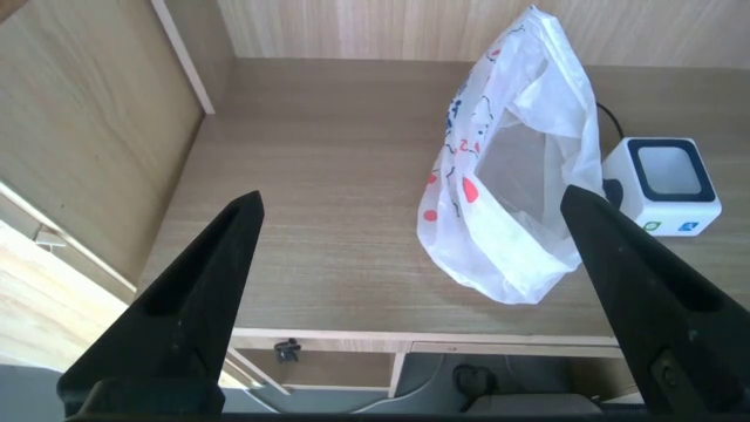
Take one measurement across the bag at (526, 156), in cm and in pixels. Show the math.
Actual size ≈ 20.1 cm
Edge pixels: (446, 133), (601, 179)
Size in the image = √((601 − 446)² + (179 − 133)²) = 162 px
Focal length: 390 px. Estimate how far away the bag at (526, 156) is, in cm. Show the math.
Depth = focal length × actual size / size in the image = 390 × 20.1 / 162 = 48.4 cm
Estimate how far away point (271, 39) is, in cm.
62.1
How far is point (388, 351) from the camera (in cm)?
48.2
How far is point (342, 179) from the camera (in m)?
0.51
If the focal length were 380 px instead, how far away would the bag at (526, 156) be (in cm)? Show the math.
Depth = focal length × actual size / size in the image = 380 × 20.1 / 162 = 47.1 cm
